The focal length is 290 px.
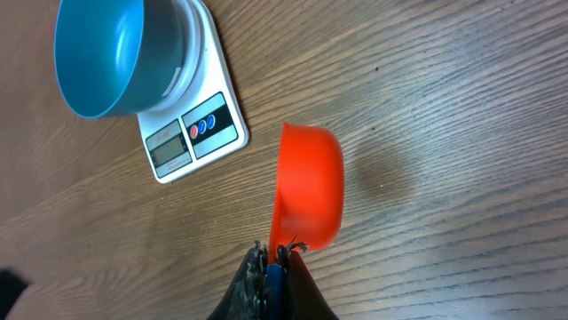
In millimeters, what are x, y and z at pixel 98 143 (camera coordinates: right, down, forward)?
(-302, -25, 472)

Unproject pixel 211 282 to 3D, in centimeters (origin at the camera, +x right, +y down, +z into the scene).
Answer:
(-8.4, 14.7, 34.3)

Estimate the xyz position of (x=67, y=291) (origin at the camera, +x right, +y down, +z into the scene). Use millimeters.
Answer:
(-391, 242, 522)

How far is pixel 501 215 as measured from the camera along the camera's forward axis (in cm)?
20.2

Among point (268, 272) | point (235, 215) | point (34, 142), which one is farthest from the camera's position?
point (34, 142)

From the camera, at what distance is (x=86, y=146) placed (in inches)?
19.38

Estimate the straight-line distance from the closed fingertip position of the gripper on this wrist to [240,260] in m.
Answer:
0.242

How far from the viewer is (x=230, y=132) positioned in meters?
0.307

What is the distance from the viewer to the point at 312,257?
0.276 metres

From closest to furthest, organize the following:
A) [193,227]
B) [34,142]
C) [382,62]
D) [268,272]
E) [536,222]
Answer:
[268,272]
[536,222]
[382,62]
[193,227]
[34,142]

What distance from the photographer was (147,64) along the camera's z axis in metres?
0.261

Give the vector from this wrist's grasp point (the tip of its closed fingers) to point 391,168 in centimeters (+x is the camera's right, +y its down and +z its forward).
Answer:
(9.2, -2.7, 14.6)

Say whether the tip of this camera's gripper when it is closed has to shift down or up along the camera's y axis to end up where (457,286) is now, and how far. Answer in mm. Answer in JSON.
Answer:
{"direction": "down", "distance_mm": 62}

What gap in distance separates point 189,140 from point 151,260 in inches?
7.50

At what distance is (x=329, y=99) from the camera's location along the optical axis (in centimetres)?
26.9

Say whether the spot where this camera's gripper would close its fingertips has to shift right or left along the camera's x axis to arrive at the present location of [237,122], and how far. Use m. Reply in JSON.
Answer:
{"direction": "left", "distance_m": 0.046}

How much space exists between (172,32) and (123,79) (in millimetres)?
129

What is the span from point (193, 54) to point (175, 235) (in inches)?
8.89

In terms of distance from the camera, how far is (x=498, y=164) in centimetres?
20.4

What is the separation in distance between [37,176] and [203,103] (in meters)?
0.508

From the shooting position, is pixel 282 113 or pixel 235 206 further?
pixel 235 206

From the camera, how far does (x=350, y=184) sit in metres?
0.258

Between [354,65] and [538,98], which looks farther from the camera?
[354,65]

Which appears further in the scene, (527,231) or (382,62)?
(382,62)

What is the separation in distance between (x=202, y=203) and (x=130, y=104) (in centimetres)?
13.8

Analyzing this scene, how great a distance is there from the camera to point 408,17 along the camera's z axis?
0.234m

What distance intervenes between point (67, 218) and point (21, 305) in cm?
29.0
